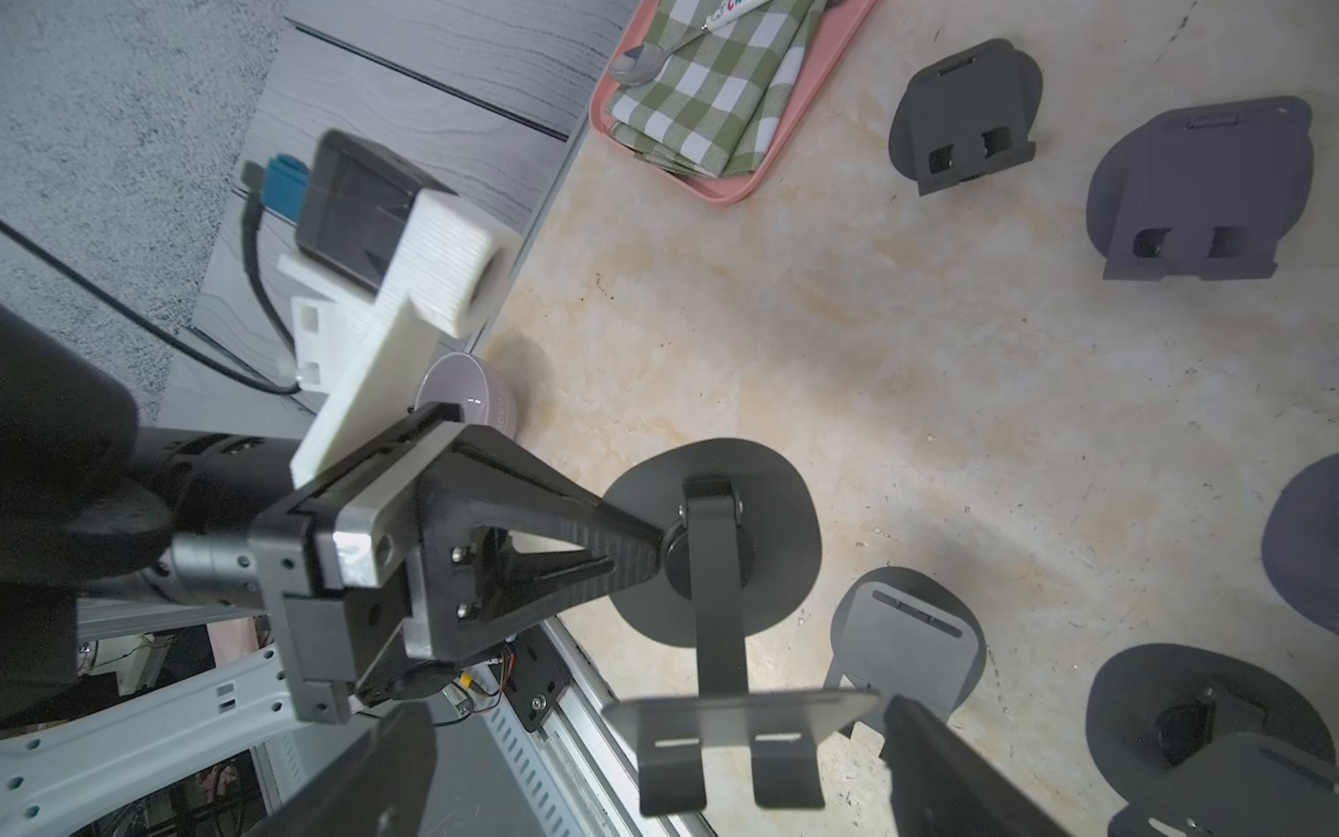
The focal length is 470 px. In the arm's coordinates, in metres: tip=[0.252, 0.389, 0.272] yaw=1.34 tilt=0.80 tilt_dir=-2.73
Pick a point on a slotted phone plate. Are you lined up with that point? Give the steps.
Slotted phone plate: pixel (740, 718)
Spot straight below the gripper: (706, 684)
Error right in the image ≈ 0.004 m
Error up in the image ≈ -0.009 m
Image right, in the arm's axes = (cos(yaw), sin(yaw)) = (cos(1.34), sin(1.34)) = (0.229, 0.973)
Image up, in the arm's axes = (-sin(yaw), cos(yaw)) = (-0.973, 0.229)
Move = error right * image right + error up * image up = 0.004 * (0.229, 0.973) + (-0.009) * (-0.973, 0.229) = (0.010, 0.002) m
Target = tip + move = (0.252, 0.389) + (0.010, 0.002) = (0.262, 0.391) m
Length of the move = sqrt(0.010^2 + 0.002^2) = 0.010 m
Lined up (within 0.02 m)? 0.010 < 0.02, so yes
